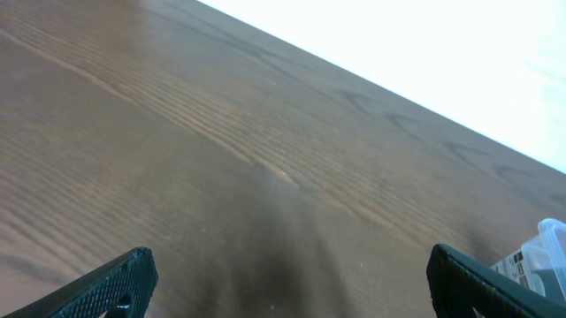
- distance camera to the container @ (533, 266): 244 millimetres
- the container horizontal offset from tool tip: right by 214 millimetres
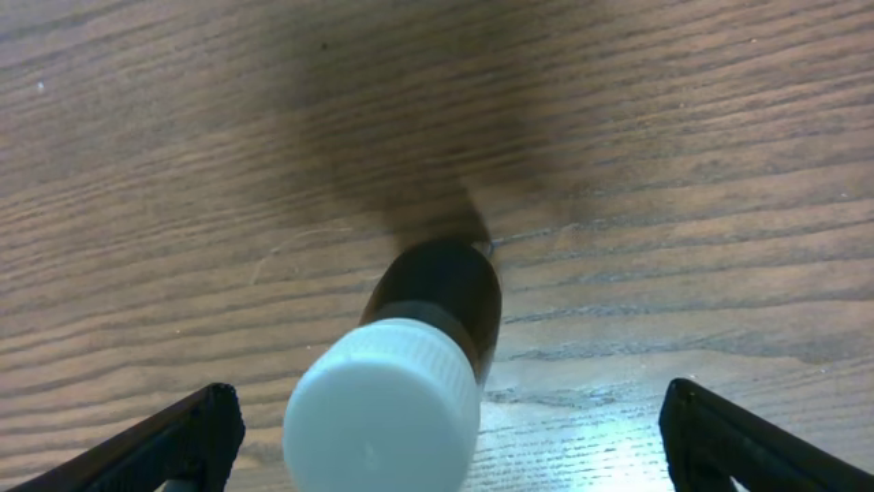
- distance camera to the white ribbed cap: 64 millimetres
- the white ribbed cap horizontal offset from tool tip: left by 8 millimetres
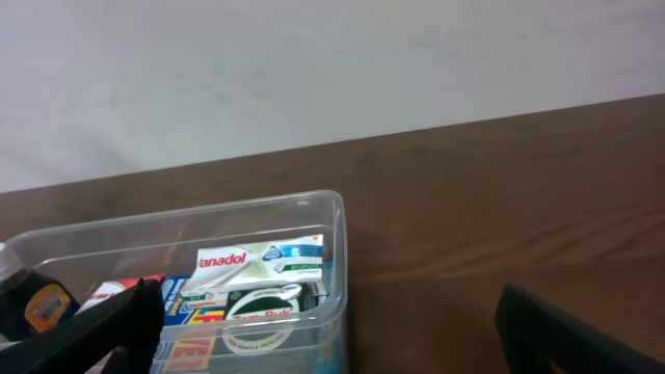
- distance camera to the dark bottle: 311 millimetres
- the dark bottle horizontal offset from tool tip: left by 272 millimetres
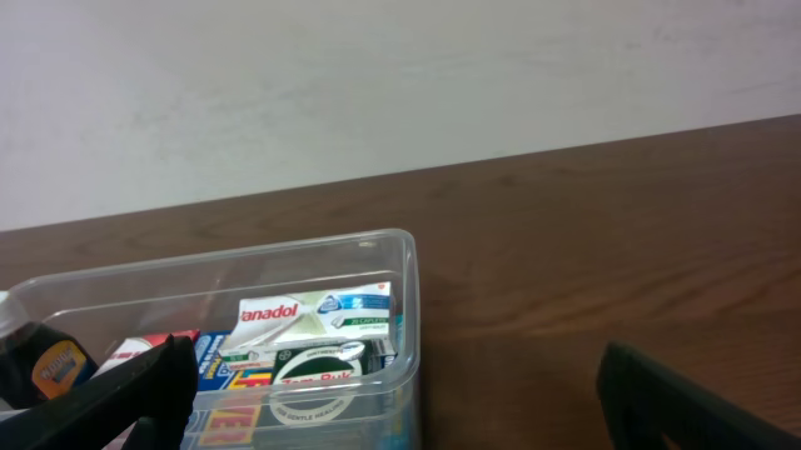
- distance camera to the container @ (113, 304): 338 millimetres
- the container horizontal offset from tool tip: left by 240 millimetres
